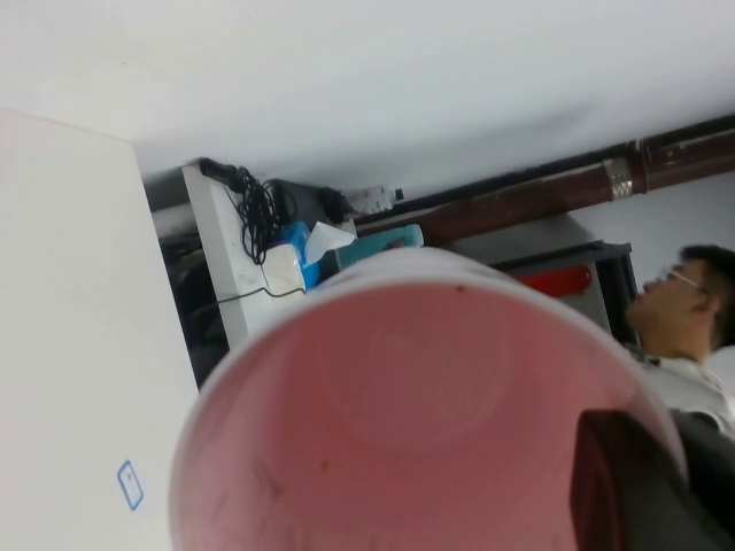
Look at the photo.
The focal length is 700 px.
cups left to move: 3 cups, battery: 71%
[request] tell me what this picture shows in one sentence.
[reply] a tilted close-up of a cup with a pink inside, with a white surface, some bundled black cable, a brown pipe along a pale wall and a person in glasses behind it.
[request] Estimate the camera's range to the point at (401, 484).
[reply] Roughly 15.2 cm.
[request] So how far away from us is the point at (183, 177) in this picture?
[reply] It's 103.2 cm away.
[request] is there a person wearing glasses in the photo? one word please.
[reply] yes
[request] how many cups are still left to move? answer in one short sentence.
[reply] there are 3 cups left to move.
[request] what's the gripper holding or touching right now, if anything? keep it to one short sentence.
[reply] it looks to be gripping the side of a cup that's pink inside with a white rim.
